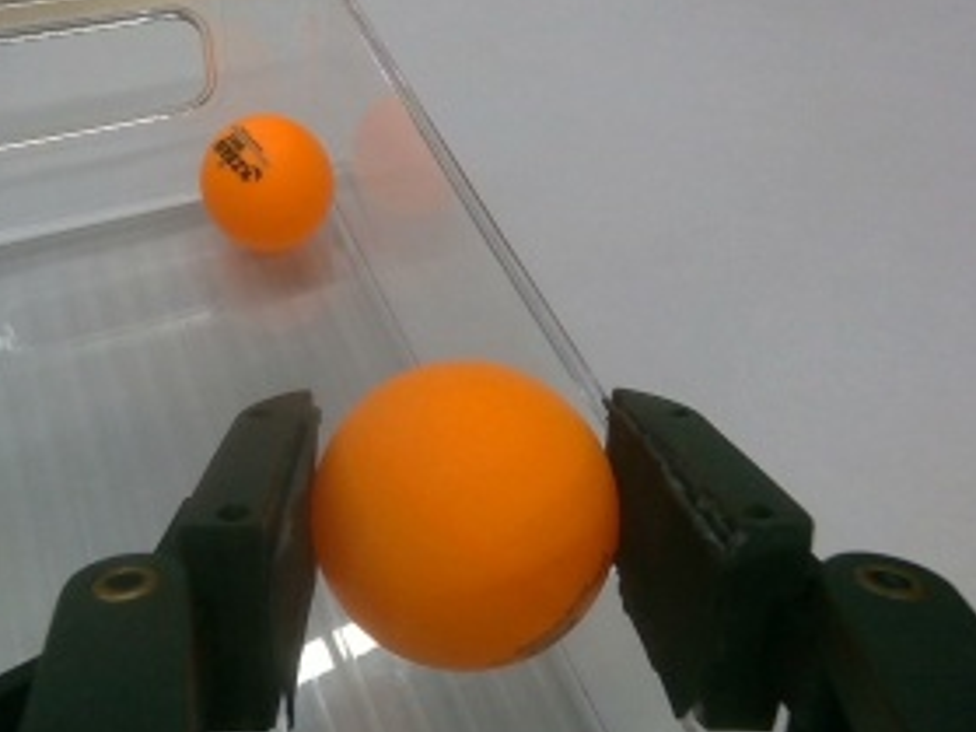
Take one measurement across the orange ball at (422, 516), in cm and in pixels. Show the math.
Actual size ≈ 3.6 cm
Endpoints: (316, 516), (617, 516)
Size in the image = 617 - 316 = 301 px
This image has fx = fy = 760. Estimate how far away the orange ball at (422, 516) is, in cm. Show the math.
Depth = focal length × actual size / size in the image = 760 × 3.6 / 301 = 9.1 cm
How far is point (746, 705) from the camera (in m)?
0.075
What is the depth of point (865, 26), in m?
0.355
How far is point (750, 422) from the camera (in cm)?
23.6
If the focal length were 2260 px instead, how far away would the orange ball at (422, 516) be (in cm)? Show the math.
Depth = focal length × actual size / size in the image = 2260 × 3.6 / 301 = 27.0 cm
